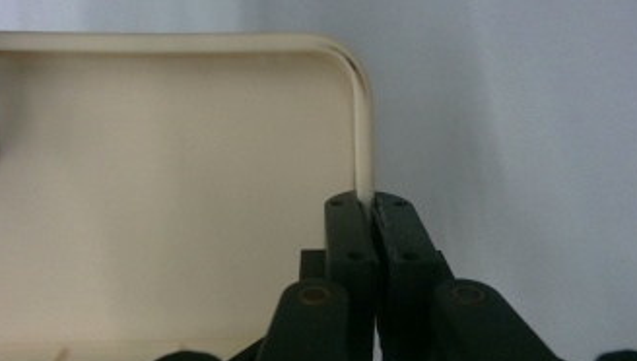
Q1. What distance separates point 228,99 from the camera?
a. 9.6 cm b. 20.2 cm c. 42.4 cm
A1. a

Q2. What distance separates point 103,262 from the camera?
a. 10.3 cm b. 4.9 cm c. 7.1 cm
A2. a

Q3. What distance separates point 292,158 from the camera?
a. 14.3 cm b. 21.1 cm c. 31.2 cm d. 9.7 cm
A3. d

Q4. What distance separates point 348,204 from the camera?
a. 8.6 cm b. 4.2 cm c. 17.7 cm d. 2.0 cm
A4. a

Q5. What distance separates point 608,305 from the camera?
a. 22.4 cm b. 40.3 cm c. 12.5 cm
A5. c

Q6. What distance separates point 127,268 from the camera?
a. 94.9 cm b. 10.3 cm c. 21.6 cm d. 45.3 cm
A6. b

